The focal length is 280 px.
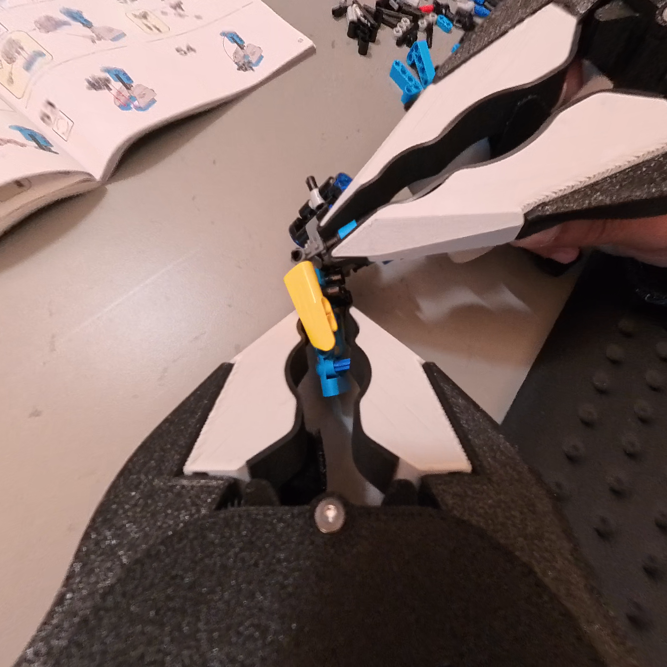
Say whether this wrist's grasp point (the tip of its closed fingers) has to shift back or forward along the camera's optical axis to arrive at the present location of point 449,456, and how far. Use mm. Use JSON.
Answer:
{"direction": "back", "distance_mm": 87}

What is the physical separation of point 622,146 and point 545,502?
3.70 inches

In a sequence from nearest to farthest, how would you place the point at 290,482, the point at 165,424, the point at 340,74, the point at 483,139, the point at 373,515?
the point at 373,515 → the point at 165,424 → the point at 483,139 → the point at 290,482 → the point at 340,74

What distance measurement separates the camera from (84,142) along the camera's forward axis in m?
0.151

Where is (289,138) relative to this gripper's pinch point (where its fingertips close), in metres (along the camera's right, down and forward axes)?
(-0.029, -0.116, 0.033)

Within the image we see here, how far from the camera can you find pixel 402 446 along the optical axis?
2.67 inches

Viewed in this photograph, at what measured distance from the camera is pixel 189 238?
0.516 feet

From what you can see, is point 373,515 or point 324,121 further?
point 324,121

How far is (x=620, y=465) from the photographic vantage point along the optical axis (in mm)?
139

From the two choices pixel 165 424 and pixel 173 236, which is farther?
pixel 173 236

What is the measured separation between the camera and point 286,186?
0.579 feet

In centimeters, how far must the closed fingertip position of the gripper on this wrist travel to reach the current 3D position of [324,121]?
14.0

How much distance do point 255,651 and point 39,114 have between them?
25.0 cm

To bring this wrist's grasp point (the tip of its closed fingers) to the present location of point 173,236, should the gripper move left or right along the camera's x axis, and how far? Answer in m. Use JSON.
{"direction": "left", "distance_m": 0.089}

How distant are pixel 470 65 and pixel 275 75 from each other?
0.530ft

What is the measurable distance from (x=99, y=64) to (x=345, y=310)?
20.2 centimetres

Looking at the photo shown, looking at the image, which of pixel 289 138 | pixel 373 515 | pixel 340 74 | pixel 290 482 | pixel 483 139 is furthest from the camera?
pixel 340 74

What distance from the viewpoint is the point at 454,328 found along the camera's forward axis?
171 mm

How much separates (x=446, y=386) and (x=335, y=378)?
5.1cm

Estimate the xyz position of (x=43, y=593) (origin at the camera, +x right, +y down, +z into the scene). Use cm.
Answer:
(-11.5, 10.3, 11.1)

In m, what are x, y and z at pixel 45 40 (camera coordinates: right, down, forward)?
(-0.160, -0.163, 0.156)

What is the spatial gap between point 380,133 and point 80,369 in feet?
0.761

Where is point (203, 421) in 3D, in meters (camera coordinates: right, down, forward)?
(-0.034, 0.023, 0.074)

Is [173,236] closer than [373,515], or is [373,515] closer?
[373,515]

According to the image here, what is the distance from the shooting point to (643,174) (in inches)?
2.89

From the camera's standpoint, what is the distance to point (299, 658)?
0.121ft

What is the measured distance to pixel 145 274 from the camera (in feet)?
0.487
